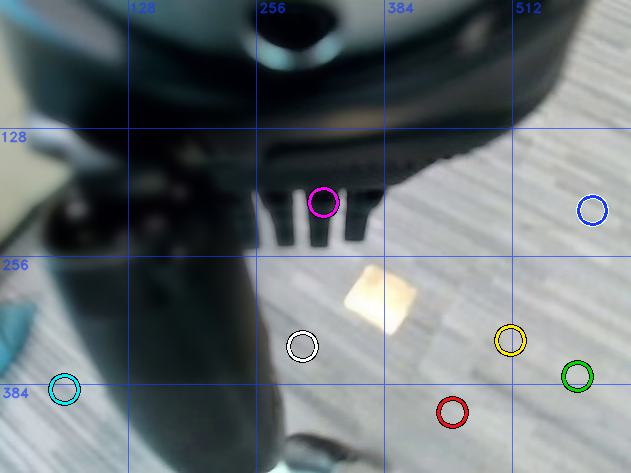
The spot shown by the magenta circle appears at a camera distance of 11 centimeters.
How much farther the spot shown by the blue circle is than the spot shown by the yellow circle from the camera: 10 centimeters.
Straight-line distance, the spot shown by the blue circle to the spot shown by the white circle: 72 centimeters.
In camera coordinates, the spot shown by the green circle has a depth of 55 centimeters.
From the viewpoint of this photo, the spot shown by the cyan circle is 62 centimeters away.
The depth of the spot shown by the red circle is 54 centimeters.
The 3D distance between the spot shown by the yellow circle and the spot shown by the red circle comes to 18 centimeters.
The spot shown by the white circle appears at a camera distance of 61 centimeters.
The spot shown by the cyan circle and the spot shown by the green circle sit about 101 centimeters from each other.
